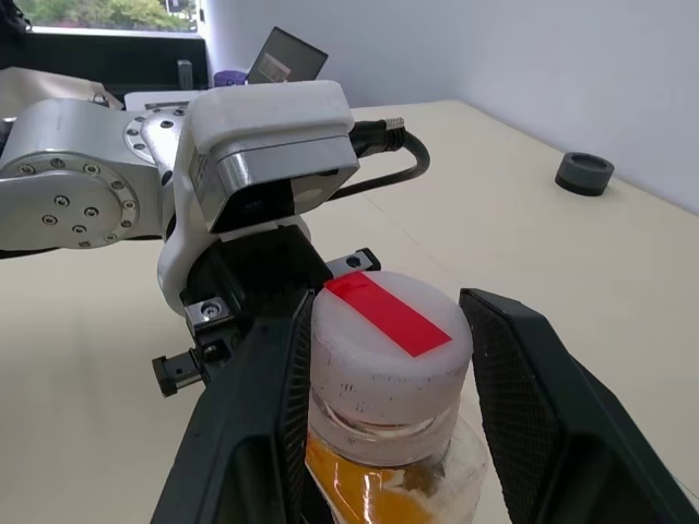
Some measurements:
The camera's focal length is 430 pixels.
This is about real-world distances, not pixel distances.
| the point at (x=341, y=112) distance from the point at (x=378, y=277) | 4.5 cm |
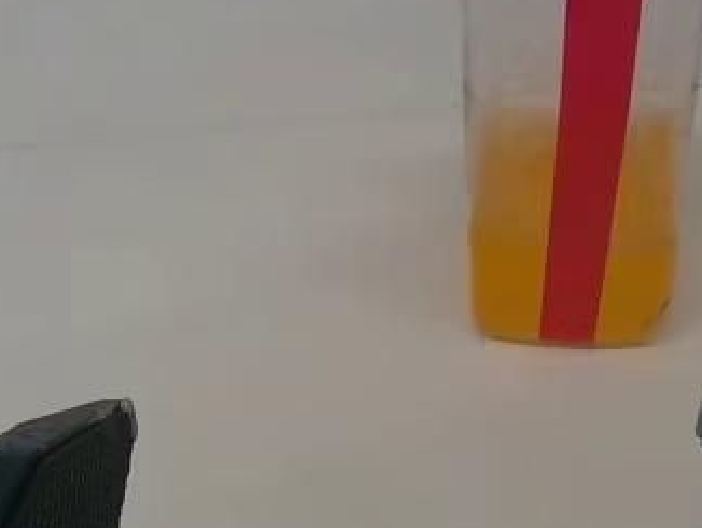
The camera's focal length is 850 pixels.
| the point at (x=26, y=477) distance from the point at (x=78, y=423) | 1.5 cm |
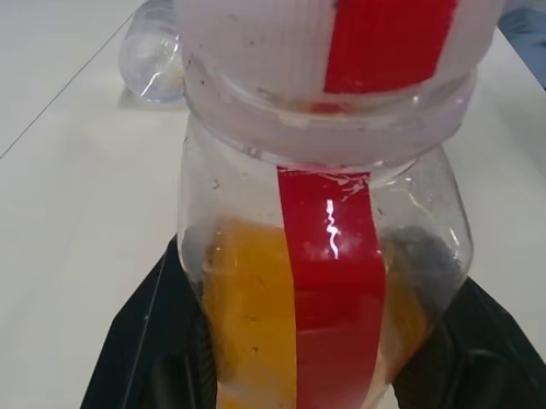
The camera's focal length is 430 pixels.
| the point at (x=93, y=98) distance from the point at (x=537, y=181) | 31.9 cm |
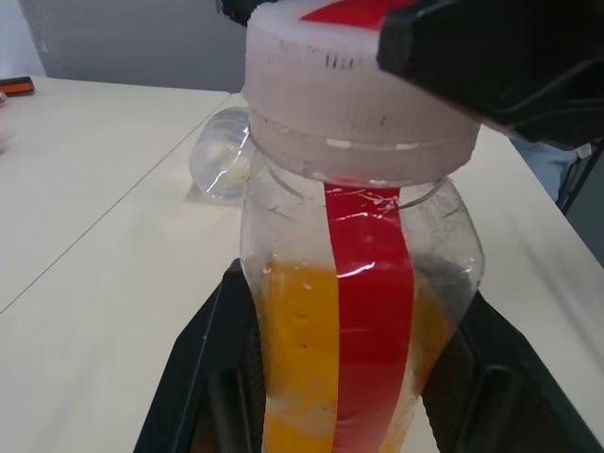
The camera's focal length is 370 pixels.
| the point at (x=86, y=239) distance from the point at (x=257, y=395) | 26.5 cm |
